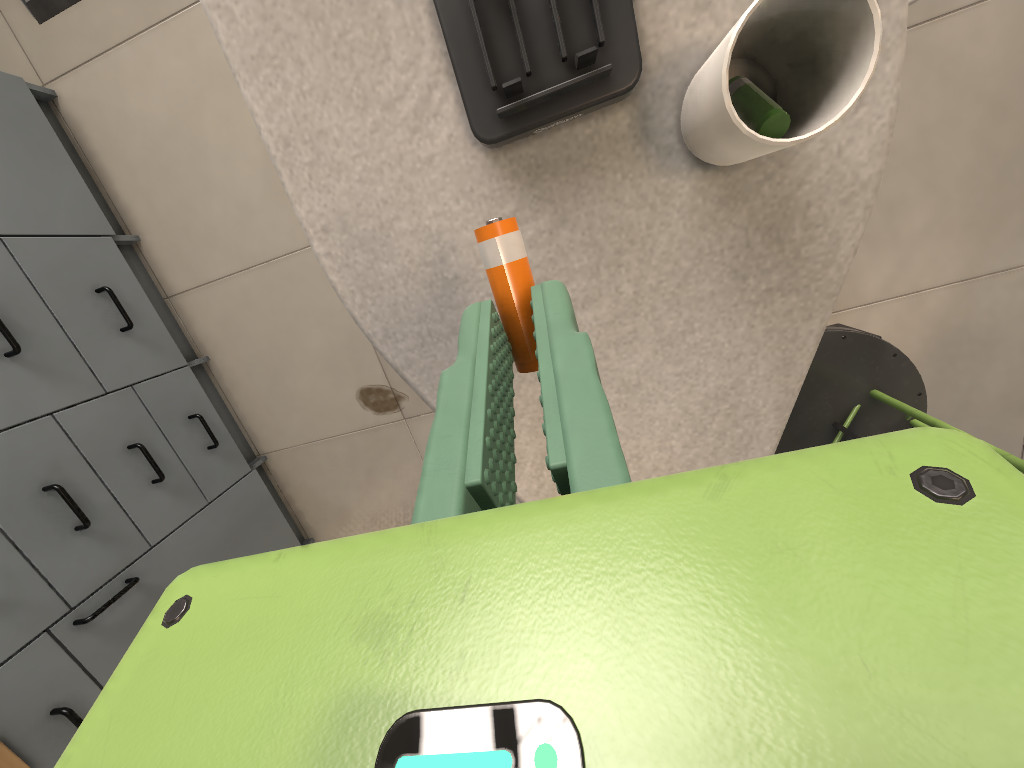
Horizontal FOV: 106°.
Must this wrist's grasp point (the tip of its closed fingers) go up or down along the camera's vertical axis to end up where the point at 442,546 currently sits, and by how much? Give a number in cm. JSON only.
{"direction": "down", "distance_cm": 5.3}

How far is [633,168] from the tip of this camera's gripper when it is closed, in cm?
15.7

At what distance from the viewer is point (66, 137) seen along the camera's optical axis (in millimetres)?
1108

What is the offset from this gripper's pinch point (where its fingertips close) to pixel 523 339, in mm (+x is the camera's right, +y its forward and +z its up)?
(1, -13, -17)

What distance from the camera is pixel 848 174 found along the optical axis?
0.229 m

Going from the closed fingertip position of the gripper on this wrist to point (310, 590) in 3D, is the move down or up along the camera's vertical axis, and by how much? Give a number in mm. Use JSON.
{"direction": "down", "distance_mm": 60}

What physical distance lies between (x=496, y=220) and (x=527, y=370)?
0.049 meters

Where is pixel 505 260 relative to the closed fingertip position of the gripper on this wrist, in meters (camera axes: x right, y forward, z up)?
(-0.005, -0.022, 0.006)

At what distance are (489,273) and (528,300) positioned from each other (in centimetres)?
1.5

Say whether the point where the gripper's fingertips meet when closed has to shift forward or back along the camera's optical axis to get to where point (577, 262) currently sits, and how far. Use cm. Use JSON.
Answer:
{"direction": "forward", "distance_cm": 11.9}

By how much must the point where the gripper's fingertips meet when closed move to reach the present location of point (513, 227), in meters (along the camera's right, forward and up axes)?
(-0.002, -0.022, 0.016)

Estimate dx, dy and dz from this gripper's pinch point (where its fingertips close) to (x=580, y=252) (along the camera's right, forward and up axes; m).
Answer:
(0.043, 0.117, 0.056)

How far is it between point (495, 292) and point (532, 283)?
0.012 metres

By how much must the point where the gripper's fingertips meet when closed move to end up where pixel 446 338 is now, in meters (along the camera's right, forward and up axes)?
(-0.052, 0.148, 0.002)

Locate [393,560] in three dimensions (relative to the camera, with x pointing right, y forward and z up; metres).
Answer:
(-0.015, 0.050, -0.023)

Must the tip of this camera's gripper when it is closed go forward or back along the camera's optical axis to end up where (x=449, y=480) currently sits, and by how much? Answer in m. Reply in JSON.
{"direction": "back", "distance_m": 0.069}

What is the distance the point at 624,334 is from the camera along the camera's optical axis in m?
0.276

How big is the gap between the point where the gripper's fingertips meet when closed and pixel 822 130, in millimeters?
153

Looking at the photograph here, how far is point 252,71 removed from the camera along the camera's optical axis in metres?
0.242

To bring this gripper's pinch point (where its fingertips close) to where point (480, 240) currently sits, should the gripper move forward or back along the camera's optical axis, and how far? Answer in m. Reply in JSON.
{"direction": "back", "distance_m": 0.021}
